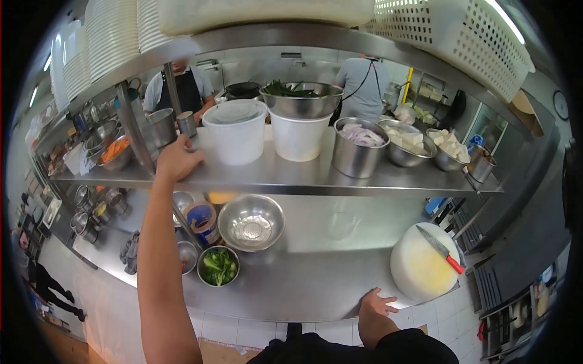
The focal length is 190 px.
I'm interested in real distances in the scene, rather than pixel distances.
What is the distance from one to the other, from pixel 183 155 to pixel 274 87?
9.79 inches

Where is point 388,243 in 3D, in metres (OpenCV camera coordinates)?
(0.446, 0.267, 0.765)

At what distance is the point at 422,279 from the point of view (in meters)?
0.504

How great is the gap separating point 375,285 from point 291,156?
2.008 feet

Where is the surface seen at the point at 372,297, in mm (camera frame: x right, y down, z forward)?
(301, 416, 566)

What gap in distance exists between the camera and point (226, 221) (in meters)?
0.698

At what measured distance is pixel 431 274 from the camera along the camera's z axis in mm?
496

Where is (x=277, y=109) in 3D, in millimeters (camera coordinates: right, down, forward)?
(-28, -147, 336)

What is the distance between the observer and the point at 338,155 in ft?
1.253

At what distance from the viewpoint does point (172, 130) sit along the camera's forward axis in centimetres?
47.3

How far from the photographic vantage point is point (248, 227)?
29.64 inches

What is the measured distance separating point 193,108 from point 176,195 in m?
0.777

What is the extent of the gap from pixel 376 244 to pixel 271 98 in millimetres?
760

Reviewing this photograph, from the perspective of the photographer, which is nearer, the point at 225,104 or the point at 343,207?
the point at 225,104

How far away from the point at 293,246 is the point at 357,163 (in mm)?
515

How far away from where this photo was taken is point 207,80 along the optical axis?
1.092 metres

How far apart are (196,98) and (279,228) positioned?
43.64 inches

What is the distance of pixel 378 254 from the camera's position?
723 mm

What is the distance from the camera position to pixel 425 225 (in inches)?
27.56
